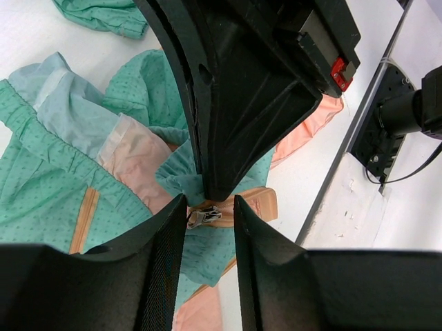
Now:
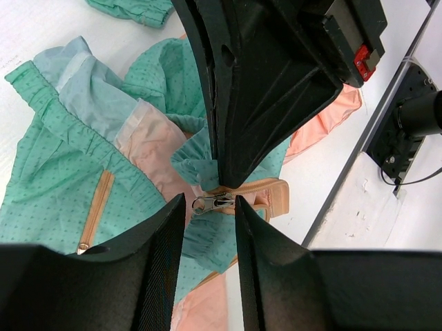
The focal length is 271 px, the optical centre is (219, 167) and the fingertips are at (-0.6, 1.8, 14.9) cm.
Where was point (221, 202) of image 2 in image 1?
[208, 216]
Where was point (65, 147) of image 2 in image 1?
[47, 166]
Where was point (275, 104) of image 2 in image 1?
[256, 117]
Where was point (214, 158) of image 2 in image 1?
[199, 173]
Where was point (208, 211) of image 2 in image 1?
[197, 226]
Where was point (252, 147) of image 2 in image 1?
[236, 161]
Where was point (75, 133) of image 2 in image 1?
[56, 152]
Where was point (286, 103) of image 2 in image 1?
[268, 115]
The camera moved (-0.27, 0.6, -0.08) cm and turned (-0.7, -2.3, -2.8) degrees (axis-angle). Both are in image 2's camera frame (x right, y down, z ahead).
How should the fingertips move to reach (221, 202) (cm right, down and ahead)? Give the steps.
In image 1: (208, 216)
Lens distortion: small
Without the rotation = (208, 216) rotated by (0.7, 2.3, 2.8) degrees = (217, 212)
Parallax in y = 212 - 202 = 10 px
Pixels from centre = 212 - 167 = 45 px
Depth = (focal length · move down - pixels from centre · move ahead) / parallax = (271 · 0.6 - 45 · (-0.08)) / 10 = (162.6 - (-3.6)) / 10 = 166.2 / 10 = 16.6 cm
Right of the camera = (x - centre x) · depth / focal length = (221 - 219) · 16.6 / 271 = 0.1 cm
Down from the camera = (y - centre y) · depth / focal length = (202 - 167) · 16.6 / 271 = 2.1 cm
Offset = (right, down, depth) - fingertips = (0.1, 2.1, 16.6) - (-0.6, 1.8, 14.9) = (0.7, 0.3, 1.7) cm
Between the fingers? maybe
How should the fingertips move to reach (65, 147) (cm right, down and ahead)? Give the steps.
In image 1: (47, 166)
Lens distortion: small
Without the rotation = (47, 166) rotated by (0.7, 2.3, 2.8) degrees = (62, 155)
Parallax in y = 155 - 147 = 8 px, too small to triangulate
Depth by eye ≈ 21.5 cm
Right of the camera = (x - centre x) · depth / focal length = (65 - 219) · 21.5 / 271 = -12.2 cm
Down from the camera = (y - centre y) · depth / focal length = (147 - 167) · 21.5 / 271 = -1.6 cm
Offset = (right, down, depth) - fingertips = (-12.2, -1.6, 21.5) - (-0.6, 1.8, 14.9) = (-11.6, -3.4, 6.6) cm
Between the fingers? no
